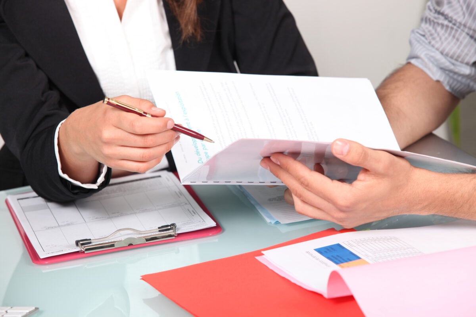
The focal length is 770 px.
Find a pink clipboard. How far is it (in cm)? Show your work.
Location: (85, 254)
Opposite edges: (26, 247), (218, 226)
Apparent size = √((218 - 26)² + (247 - 226)²) = 193 px
True size ≈ 22.7 cm
Depth = focal length · true size / apparent size = 770 · 22.7 / 193 = 90.6 cm
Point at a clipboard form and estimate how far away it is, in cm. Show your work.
Location: (114, 239)
Opposite edges: (24, 243), (212, 218)
Apparent size = √((212 - 24)² + (243 - 218)²) = 190 px
True size ≈ 21.9 cm
Depth = focal length · true size / apparent size = 770 · 21.9 / 190 = 88.8 cm
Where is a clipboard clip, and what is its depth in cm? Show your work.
Location: (129, 240)
Opposite edges: (76, 246), (174, 231)
Apparent size = √((174 - 76)² + (246 - 231)²) = 99 px
True size ≈ 11.4 cm
Depth = focal length · true size / apparent size = 770 · 11.4 / 99 = 88.7 cm
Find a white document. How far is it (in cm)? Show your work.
Location: (262, 118)
Opposite edges: (169, 116), (384, 114)
Apparent size = √((384 - 169)² + (116 - 114)²) = 215 px
True size ≈ 26.1 cm
Depth = focal length · true size / apparent size = 770 · 26.1 / 215 = 93.5 cm
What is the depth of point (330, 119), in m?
0.95
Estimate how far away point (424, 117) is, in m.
1.15
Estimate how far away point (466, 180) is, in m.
0.91
